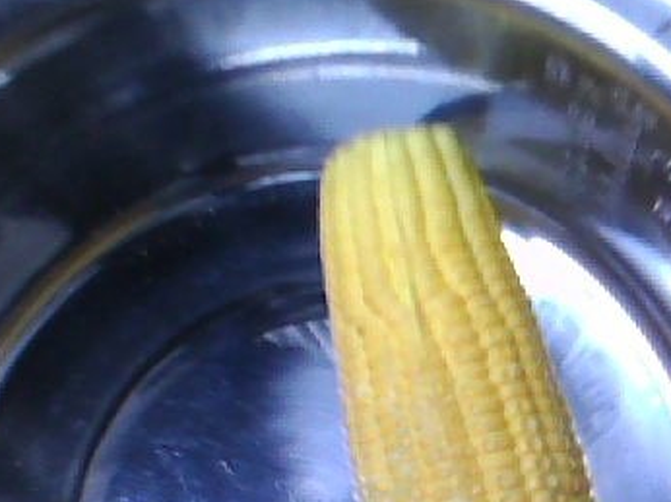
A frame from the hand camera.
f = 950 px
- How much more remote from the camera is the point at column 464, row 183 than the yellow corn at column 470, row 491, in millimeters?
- 36 millimeters
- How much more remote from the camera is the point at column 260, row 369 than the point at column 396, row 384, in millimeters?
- 70 millimeters
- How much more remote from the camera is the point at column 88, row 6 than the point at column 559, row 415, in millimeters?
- 30 millimeters
